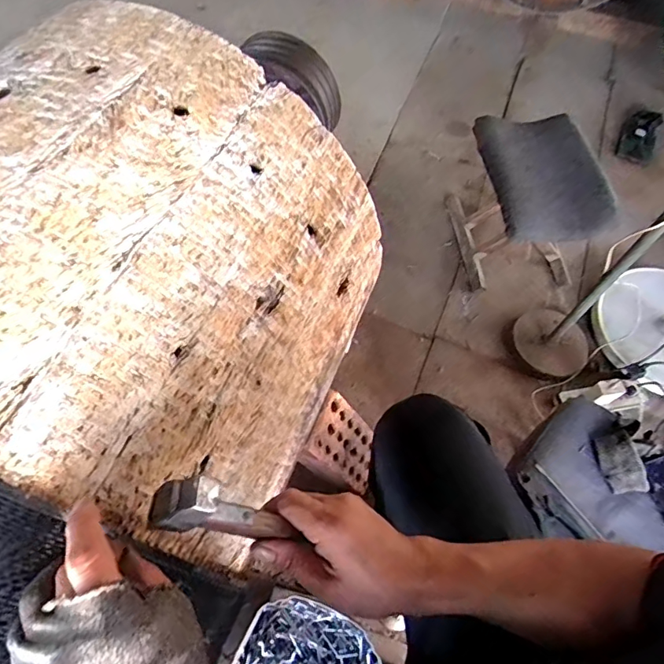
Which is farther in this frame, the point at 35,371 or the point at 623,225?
the point at 623,225

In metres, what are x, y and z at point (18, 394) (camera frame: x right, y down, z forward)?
(-0.215, 0.043, 0.328)

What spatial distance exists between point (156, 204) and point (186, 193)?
0.030 m

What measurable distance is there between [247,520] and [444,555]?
0.531 feet

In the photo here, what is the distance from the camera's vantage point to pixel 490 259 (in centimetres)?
115.7

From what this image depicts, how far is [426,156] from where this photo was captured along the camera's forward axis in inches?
53.01

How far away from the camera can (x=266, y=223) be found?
46.9 centimetres

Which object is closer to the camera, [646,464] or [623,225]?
[646,464]

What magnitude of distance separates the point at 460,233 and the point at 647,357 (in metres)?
0.492

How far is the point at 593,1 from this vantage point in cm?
146.3

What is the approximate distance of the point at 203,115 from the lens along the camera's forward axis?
1.495 feet

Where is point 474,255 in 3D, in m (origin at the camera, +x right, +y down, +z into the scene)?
(0.342, -0.185, 1.154)

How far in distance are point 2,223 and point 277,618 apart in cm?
42.6

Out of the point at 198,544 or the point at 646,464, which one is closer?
the point at 198,544

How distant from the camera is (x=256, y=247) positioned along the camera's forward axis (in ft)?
1.502

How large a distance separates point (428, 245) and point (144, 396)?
3.191 ft

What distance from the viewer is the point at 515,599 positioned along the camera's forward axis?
14.62 inches

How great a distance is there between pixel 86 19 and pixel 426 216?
90.1 centimetres

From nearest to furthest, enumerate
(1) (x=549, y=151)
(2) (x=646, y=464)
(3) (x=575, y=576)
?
(3) (x=575, y=576), (2) (x=646, y=464), (1) (x=549, y=151)

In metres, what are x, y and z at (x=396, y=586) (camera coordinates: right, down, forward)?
(0.049, 0.190, 0.359)

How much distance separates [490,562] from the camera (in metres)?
0.380

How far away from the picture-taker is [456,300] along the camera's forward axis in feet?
3.739

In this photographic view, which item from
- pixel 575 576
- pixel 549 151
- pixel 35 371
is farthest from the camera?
pixel 549 151
